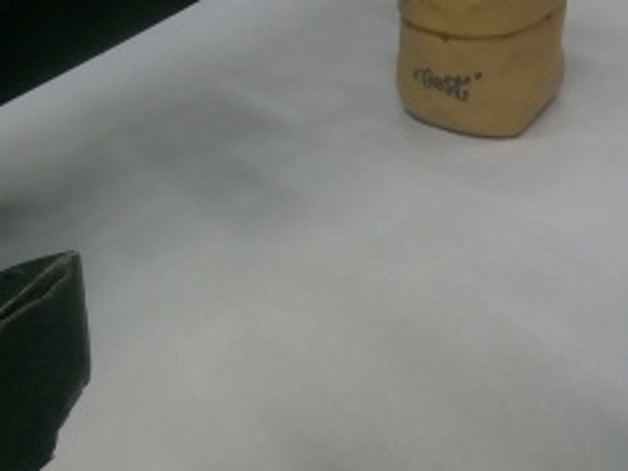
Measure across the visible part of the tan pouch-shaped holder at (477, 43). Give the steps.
Actual size ≈ 7.4 cm
Edges: (401, 28), (560, 38)
Apparent size = √((560 - 401)² + (38 - 28)²) = 159 px
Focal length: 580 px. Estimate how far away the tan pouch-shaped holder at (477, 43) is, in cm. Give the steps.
Distance = focal length × actual size / apparent size = 580 × 7.4 / 159 = 27.0 cm
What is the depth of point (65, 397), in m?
0.080
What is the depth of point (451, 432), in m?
0.193
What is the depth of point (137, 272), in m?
0.289
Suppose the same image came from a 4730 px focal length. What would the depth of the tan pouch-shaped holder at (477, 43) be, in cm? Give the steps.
Distance = focal length × actual size / apparent size = 4730 × 7.4 / 159 = 220.1 cm
